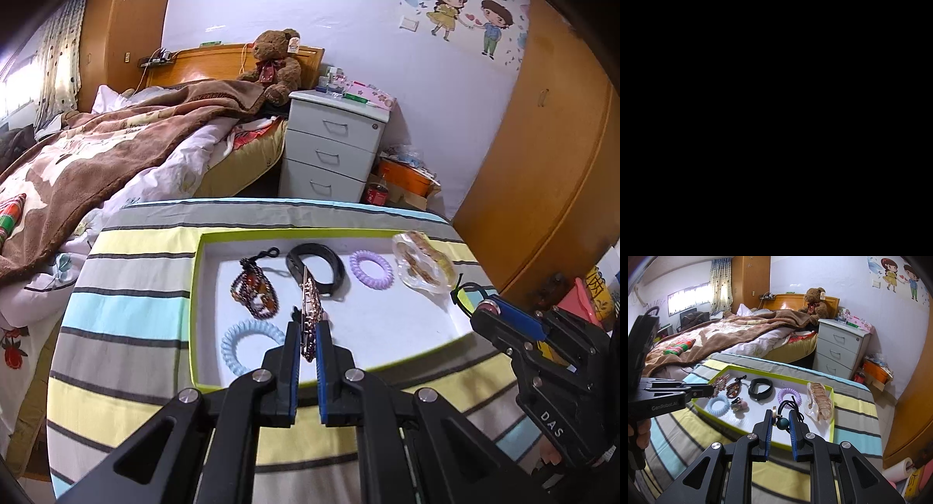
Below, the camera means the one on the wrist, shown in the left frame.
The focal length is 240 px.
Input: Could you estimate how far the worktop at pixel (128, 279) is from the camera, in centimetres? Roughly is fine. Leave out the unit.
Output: 20
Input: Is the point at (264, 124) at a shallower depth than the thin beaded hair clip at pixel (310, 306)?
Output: No
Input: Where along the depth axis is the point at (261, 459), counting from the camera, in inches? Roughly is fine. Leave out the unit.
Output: 5
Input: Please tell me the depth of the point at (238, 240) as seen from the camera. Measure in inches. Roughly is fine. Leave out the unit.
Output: 9
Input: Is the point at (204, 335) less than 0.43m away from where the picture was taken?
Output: Yes
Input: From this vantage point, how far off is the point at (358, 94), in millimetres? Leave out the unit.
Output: 911
